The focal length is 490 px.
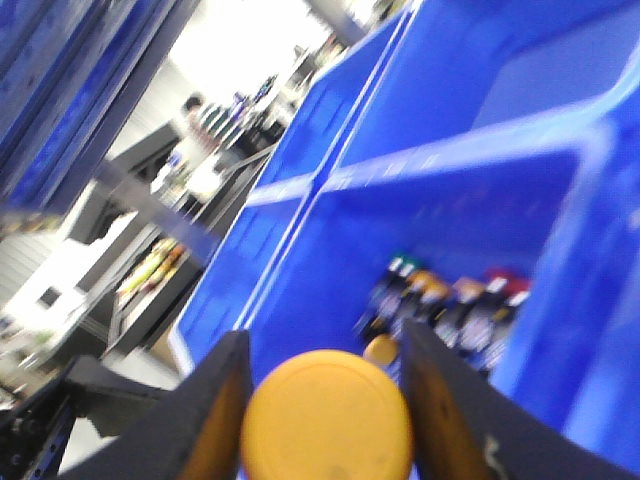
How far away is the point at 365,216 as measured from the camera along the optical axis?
617 mm

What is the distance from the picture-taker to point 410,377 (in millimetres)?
107

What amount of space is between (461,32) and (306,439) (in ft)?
2.394

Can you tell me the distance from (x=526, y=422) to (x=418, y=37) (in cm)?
70.1

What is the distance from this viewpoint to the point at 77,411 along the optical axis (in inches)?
11.75

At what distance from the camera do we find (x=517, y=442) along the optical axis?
68 mm

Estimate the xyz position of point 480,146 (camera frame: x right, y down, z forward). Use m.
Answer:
(0.125, -0.063, 0.379)

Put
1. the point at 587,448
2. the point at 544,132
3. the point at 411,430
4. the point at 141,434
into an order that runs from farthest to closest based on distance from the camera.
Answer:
1. the point at 544,132
2. the point at 587,448
3. the point at 411,430
4. the point at 141,434

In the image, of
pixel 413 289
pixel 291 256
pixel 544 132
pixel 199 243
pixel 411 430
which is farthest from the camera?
pixel 199 243

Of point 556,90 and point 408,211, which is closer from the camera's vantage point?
point 408,211

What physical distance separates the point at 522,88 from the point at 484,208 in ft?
1.105

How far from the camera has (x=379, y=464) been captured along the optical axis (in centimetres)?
10.2

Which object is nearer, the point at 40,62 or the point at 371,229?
the point at 40,62

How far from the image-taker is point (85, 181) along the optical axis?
3.194ft

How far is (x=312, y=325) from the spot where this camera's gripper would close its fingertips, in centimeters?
54.3

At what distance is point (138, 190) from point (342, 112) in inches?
18.68

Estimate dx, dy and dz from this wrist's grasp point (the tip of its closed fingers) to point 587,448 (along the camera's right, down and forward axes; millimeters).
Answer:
(105, 56, 82)

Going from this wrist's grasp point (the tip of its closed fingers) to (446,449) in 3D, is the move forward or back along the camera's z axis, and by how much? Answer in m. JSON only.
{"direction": "back", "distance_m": 0.032}

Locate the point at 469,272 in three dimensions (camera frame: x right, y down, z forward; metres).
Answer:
(0.167, 0.048, 0.540)

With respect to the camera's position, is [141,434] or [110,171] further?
[110,171]

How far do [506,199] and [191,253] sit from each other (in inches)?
32.74

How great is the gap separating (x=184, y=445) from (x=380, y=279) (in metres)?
0.625

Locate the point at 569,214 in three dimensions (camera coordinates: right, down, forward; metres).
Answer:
(0.136, -0.008, 0.268)

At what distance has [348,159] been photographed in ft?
2.190

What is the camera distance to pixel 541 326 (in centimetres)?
25.1

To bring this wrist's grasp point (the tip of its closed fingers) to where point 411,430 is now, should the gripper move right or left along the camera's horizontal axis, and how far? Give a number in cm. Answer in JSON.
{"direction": "right", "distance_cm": 1.8}

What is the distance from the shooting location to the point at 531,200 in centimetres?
36.8
